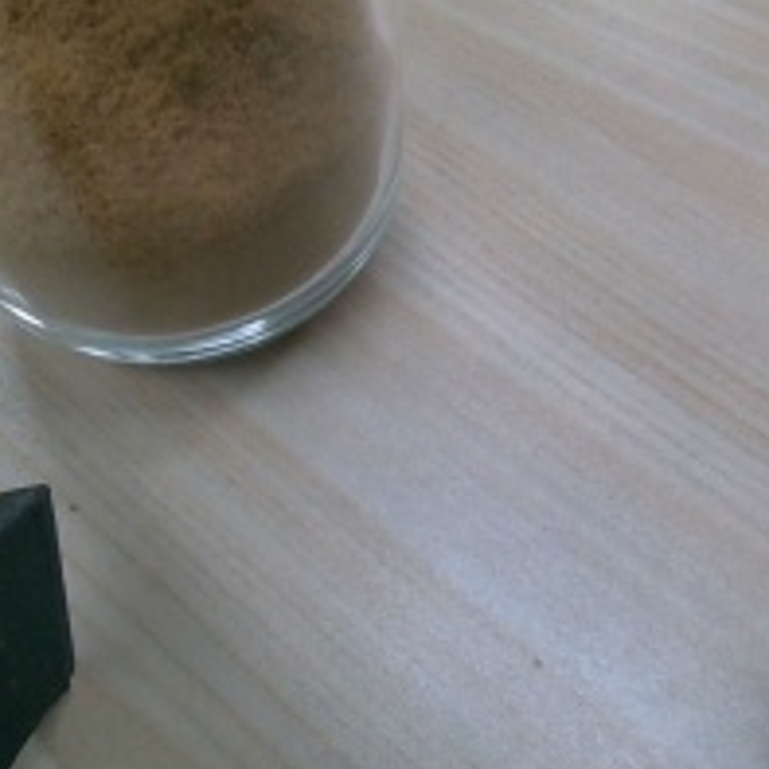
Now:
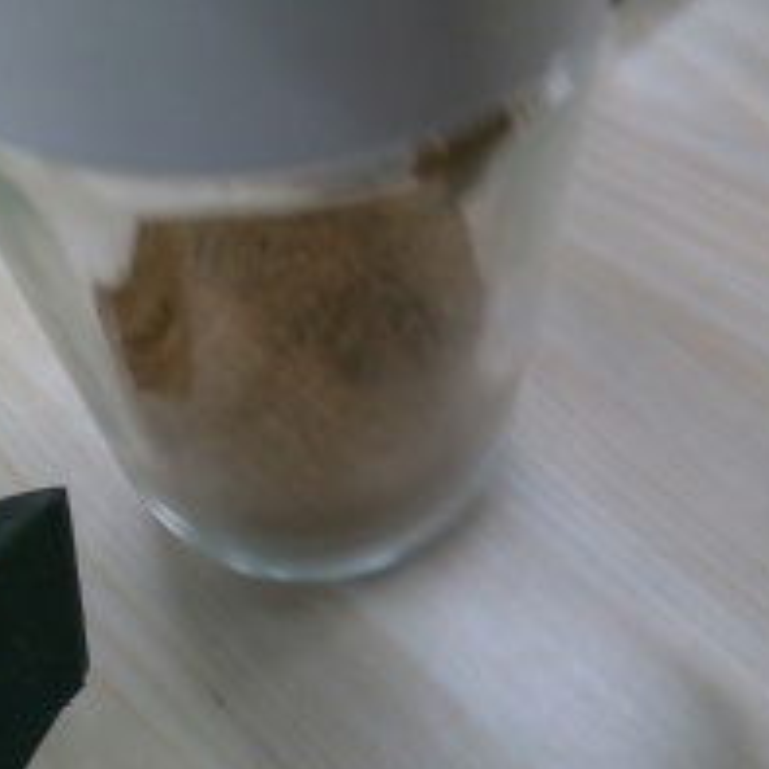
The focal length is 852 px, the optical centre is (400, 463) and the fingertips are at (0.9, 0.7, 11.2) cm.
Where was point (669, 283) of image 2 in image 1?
[583, 68]
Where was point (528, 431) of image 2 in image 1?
[425, 217]
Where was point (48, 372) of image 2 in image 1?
out of view
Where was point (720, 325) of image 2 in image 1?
[641, 109]
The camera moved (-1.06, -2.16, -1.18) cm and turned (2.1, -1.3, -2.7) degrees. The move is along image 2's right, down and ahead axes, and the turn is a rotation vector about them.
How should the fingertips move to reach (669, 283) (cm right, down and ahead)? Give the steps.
Match in image 1: (583, 68)
Lens distortion: small
Corrected for the turn = (583, 68) rotated by (-2.1, 1.3, 2.7) degrees = (618, 113)
Disparity in y = 113 - 283 = -170 px
Pixels from centre = 113 - 463 = -350 px
Depth = (focal length * move down - pixels from centre * move ahead) / disparity = (852 * (-2.16) - (-350) * (-1.18)) / (-170) = (-1840.32 - 413) / (-170) = -2253.32 / (-170) = 13.3 cm
Right of the camera = (x - centre x) * depth / focal length = (669 - 400) * 13.3 / 852 = 4.2 cm
Down from the camera = (y - centre y) * depth / focal length = (283 - 463) * 13.3 / 852 = -2.8 cm
From the fingertips = (right, down, depth) - fingertips = (4.2, -2.8, 13.3) - (0.9, 0.7, 11.2) = (3.3, -3.5, 2.1) cm
Would the fingertips close on that exact spot? no
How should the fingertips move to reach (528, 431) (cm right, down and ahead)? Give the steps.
Match in image 1: (425, 217)
Lens distortion: small
Corrected for the turn = (425, 217) rotated by (-2.1, 1.3, 2.7) degrees = (455, 252)
Disparity in y = 252 - 431 = -179 px
Pixels from centre = 252 - 463 = -211 px
Depth = (focal length * move down - pixels from centre * move ahead) / disparity = (852 * (-2.16) - (-211) * (-1.18)) / (-179) = (-1840.32 - 248.98) / (-179) = -2089.3 / (-179) = 11.7 cm
Right of the camera = (x - centre x) * depth / focal length = (528 - 400) * 11.7 / 852 = 1.8 cm
Down from the camera = (y - centre y) * depth / focal length = (431 - 463) * 11.7 / 852 = -0.4 cm
From the fingertips = (right, down, depth) - fingertips = (1.8, -0.4, 11.7) - (0.9, 0.7, 11.2) = (0.9, -1.1, 0.5) cm
Would the fingertips close on that exact spot? maybe
